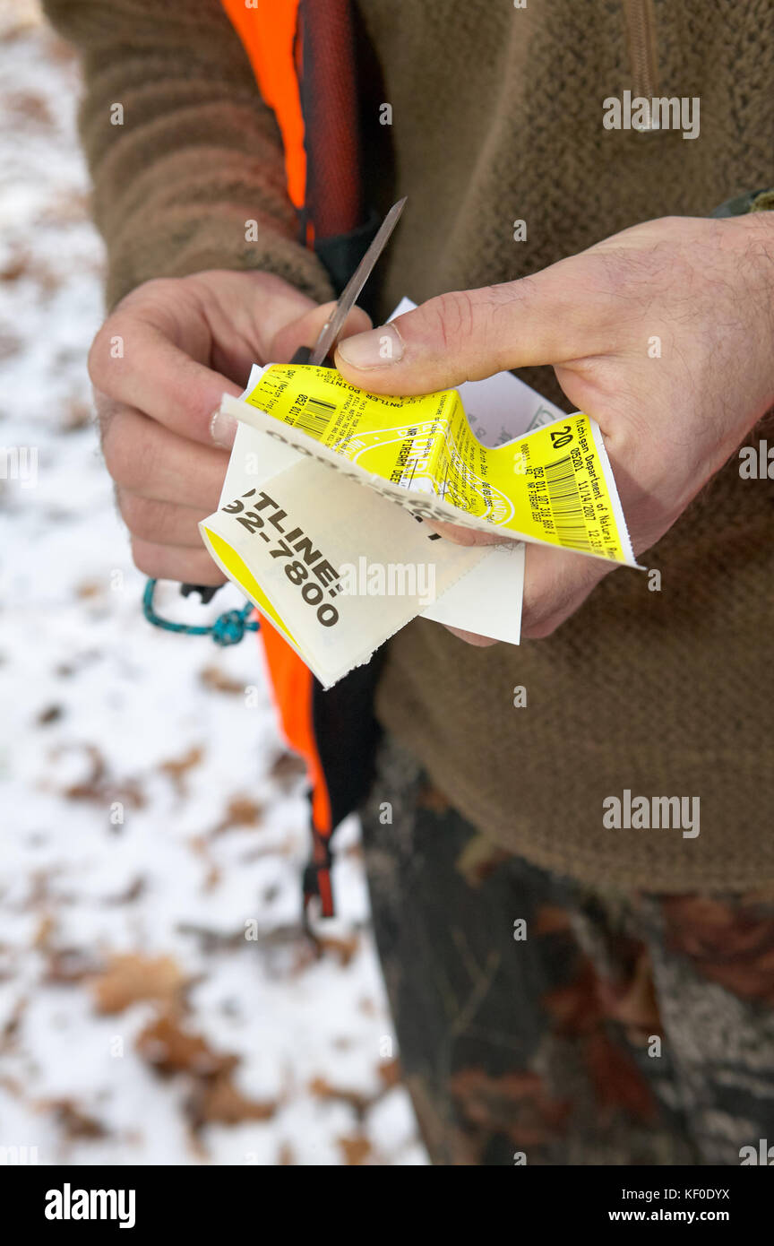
Q: distance between the yellow printed strip at (454, 457) and the dry brown leaf at (179, 1051), in centimeters? Digits only. 55.8
Next: the dry brown leaf at (179, 1051) or the teal rope, which is closer to the camera? teal rope
